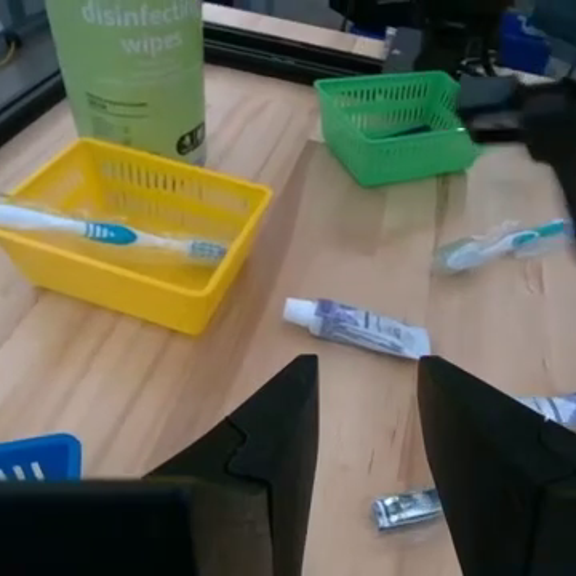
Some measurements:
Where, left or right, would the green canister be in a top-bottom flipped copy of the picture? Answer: left
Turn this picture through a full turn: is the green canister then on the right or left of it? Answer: left
